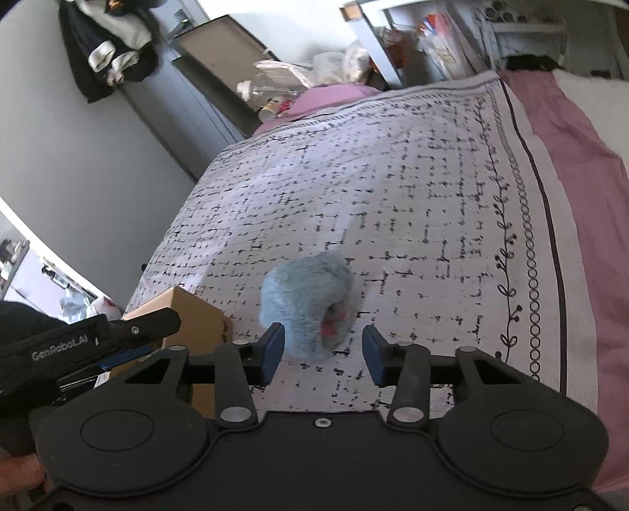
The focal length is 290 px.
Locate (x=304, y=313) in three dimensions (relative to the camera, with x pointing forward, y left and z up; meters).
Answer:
(0.236, 0.015, -0.044)

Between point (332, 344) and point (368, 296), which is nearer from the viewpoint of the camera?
point (332, 344)

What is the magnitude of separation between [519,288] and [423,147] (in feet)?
0.829

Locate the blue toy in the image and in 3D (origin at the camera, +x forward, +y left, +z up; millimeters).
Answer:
(307, 303), at (239, 13, -36)

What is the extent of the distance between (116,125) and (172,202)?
61.4cm

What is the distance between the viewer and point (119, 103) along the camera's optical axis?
1202mm

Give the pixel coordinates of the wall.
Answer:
[62,124]

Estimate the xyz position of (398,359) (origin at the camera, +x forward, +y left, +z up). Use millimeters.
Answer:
(93, -25, -34)

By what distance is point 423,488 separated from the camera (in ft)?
0.116

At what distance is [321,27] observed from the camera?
835 mm

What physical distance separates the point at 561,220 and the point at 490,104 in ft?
0.904

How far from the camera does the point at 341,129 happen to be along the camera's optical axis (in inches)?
21.39

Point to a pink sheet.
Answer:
(582, 177)

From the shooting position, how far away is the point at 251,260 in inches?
16.61

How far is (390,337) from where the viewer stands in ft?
0.847

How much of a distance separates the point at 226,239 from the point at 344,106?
396mm

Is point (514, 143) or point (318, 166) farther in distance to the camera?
point (318, 166)

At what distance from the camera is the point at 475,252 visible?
0.880 ft

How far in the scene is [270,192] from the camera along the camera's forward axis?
1.731ft
